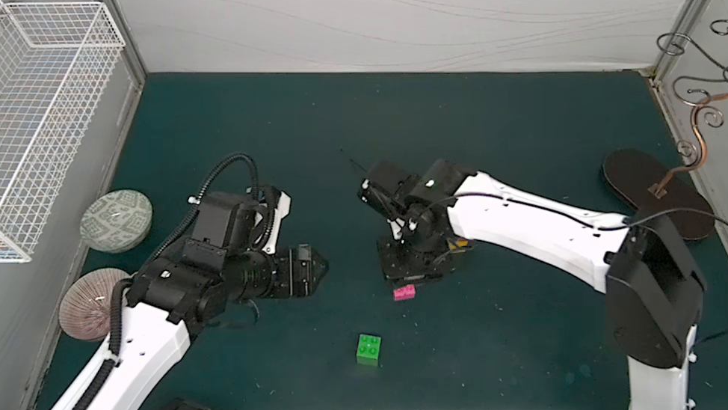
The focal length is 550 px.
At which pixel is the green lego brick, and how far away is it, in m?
(368, 349), 0.819 m
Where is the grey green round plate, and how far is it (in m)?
(118, 221), 0.981 m
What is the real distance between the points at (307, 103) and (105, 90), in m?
0.477
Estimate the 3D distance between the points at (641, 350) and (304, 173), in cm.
41.6
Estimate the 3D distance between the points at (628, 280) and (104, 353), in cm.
46.6
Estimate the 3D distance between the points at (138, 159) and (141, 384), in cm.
68.5
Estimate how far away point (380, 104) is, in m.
1.181
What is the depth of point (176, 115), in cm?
117.5
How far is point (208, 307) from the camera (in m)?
0.555
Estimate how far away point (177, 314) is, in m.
0.522
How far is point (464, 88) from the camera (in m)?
1.206
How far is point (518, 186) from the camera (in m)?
0.595
